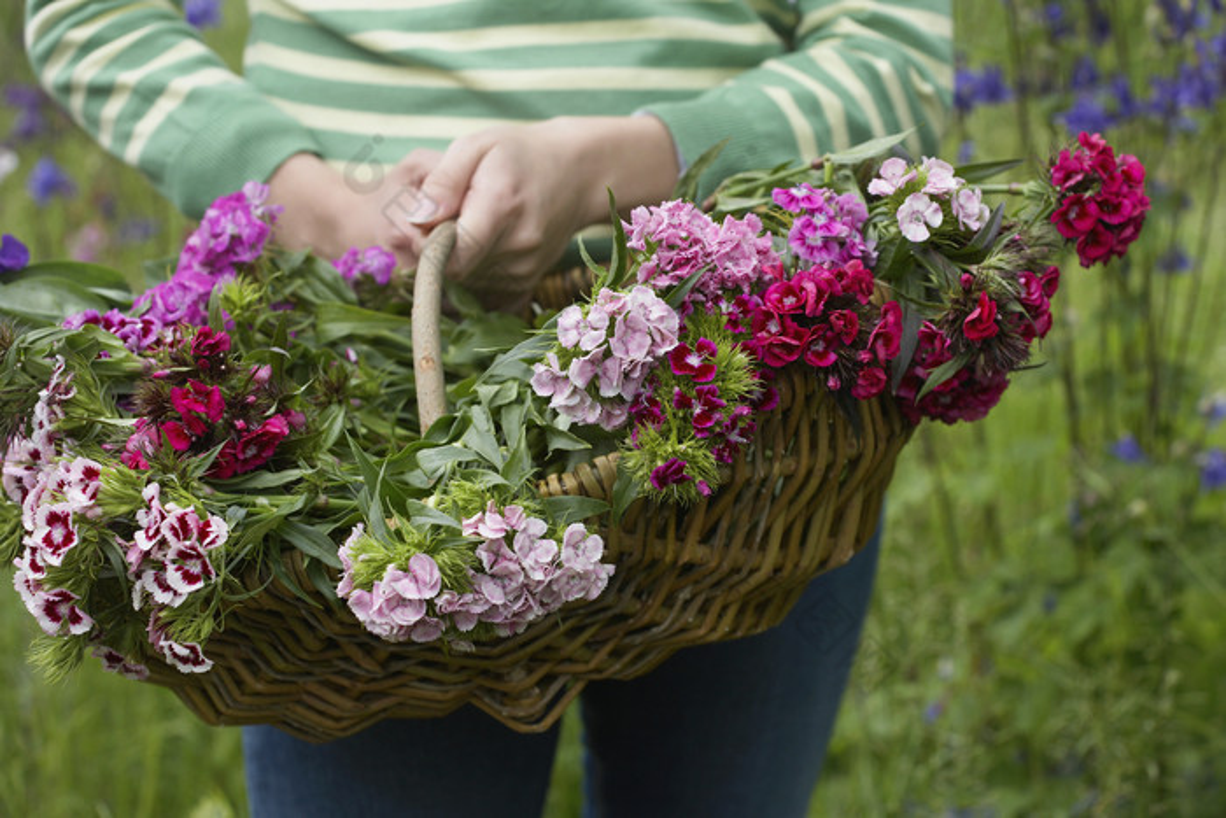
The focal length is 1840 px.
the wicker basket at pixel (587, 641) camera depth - 106.5 centimetres
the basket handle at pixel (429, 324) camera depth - 109.5 centimetres
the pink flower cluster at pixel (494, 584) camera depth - 98.5 centimetres
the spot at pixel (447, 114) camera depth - 130.7 centimetres
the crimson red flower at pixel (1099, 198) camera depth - 109.3 centimetres
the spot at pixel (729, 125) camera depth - 123.4 centimetres
